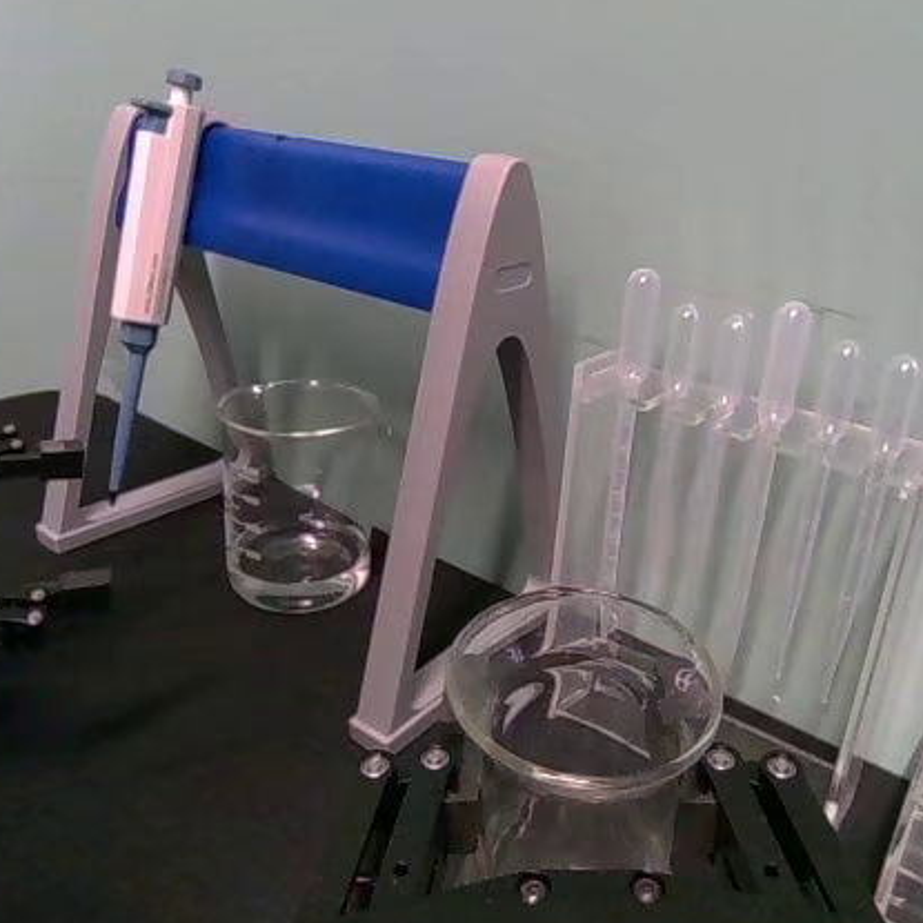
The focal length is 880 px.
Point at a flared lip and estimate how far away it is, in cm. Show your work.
Location: (365, 403)
Edge pixels: (216, 409), (379, 409)
Size in pixels = 379 − 216 = 163 px
Actual size ≈ 9.0 cm
Distance = focal length × actual size ÷ size in pixels = 880 × 9.0 ÷ 163 = 48.6 cm
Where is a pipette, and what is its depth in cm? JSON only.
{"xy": [899, 390], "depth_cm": 32.5}
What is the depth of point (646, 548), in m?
0.477
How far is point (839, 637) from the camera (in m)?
0.425
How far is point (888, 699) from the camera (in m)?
0.421
